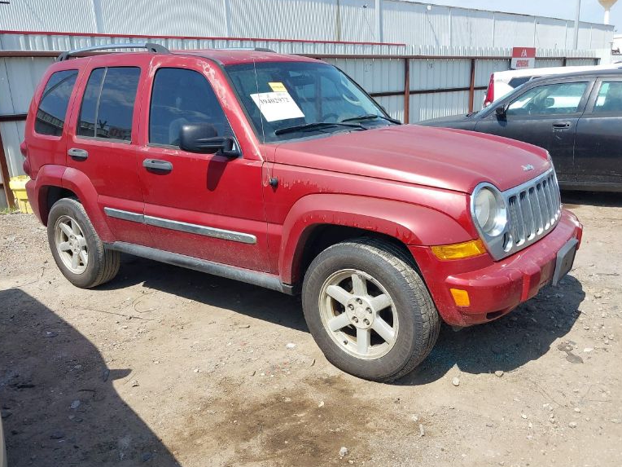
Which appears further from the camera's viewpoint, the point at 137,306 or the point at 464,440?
the point at 137,306

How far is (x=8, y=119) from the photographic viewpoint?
8532 millimetres

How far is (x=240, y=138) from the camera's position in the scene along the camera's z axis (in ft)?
12.4

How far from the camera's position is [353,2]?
34348 millimetres

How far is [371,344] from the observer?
11.9 feet

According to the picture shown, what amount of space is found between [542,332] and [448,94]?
12.8m

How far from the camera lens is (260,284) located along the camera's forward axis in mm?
3898

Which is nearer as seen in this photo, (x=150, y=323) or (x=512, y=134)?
(x=150, y=323)

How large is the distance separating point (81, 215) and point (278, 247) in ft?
7.15

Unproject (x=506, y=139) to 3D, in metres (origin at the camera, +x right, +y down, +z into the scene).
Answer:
(1.45, -0.69, 4.32)

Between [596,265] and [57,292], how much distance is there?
4943mm

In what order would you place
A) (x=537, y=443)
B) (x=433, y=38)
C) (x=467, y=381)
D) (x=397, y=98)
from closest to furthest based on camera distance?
(x=537, y=443) → (x=467, y=381) → (x=397, y=98) → (x=433, y=38)

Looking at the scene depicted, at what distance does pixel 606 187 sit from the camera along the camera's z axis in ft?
23.1

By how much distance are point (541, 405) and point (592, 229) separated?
12.7ft

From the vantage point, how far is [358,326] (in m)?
3.49

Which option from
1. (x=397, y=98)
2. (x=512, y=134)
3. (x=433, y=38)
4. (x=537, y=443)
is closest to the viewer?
(x=537, y=443)

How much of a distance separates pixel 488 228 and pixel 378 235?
636 mm

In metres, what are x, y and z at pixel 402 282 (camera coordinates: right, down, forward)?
(0.50, 0.27, 3.20)

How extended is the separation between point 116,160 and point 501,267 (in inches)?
116

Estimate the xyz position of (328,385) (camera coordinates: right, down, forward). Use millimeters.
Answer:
(106, 924, 3529)

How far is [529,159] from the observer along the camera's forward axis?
3.85 metres

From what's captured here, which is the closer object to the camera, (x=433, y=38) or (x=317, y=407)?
(x=317, y=407)

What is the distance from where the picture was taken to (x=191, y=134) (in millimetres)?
3592
